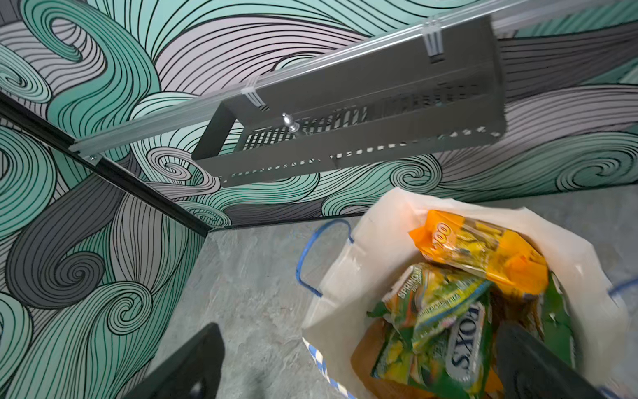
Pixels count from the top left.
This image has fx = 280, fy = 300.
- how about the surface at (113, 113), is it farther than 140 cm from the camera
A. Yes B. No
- B. No
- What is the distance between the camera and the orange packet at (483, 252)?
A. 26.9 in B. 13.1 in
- B. 13.1 in
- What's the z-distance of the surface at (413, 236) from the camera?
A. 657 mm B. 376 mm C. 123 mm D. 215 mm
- B. 376 mm
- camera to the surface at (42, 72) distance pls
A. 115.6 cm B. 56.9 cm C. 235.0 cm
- B. 56.9 cm
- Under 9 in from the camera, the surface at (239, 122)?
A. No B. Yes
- A. No
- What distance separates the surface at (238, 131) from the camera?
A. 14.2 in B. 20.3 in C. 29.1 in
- B. 20.3 in
